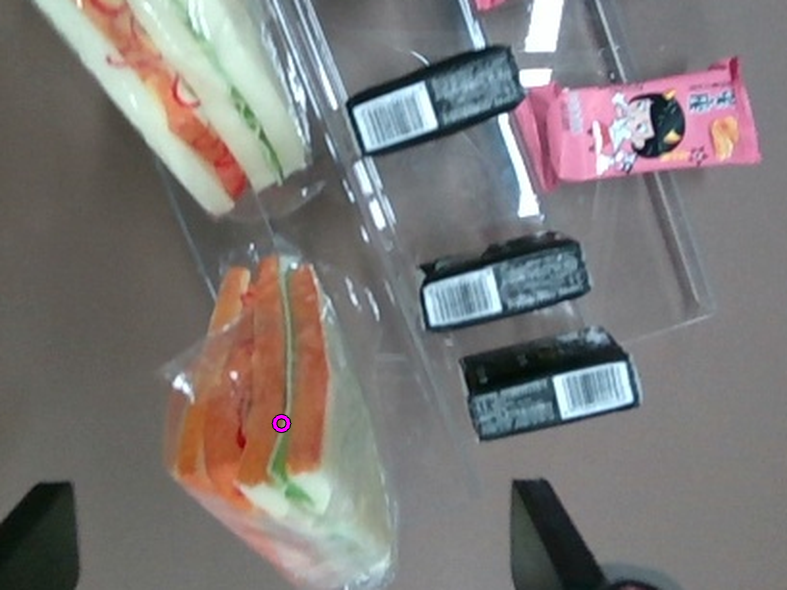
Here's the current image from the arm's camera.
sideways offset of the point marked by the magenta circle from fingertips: 1 centimetre left
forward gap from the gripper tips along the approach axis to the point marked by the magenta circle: 8 centimetres
